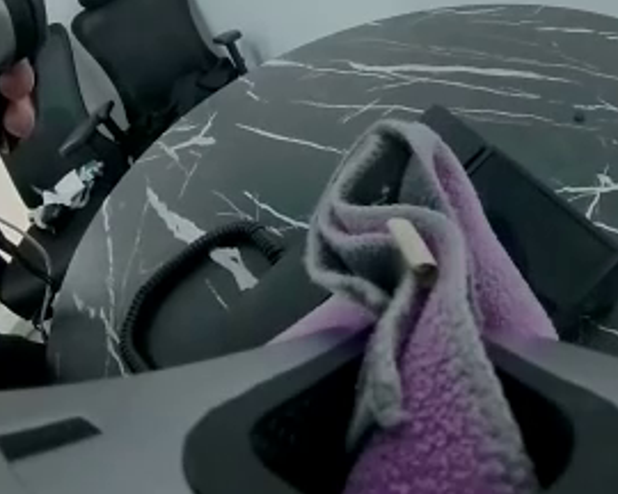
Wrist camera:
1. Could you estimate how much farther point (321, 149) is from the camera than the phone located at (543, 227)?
241 mm
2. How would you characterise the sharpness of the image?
Somewhat soft and blurry.
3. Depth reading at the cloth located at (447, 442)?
67 mm
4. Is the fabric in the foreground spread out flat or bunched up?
The fabric is bunched up.
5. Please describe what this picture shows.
A purple and grey cloth is bunched up in front of the camera above a dark, marble-patterned round table, with a black coiled cord on the table and black office chairs in the background.
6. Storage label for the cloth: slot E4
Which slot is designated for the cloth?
The cloth is designated for slot E4.
